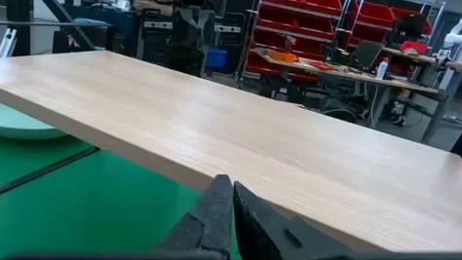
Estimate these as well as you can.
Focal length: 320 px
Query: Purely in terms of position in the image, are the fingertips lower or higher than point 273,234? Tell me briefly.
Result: The fingertips are higher in the image.
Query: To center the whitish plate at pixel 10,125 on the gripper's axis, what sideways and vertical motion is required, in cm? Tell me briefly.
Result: Move 28.0 cm to the left and 9.4 cm down.
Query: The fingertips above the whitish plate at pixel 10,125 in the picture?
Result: No.
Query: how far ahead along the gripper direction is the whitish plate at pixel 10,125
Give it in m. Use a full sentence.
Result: The forward offset of the whitish plate at pixel 10,125 from the gripper's fingertips along the gripper's axis is 0.335 m.
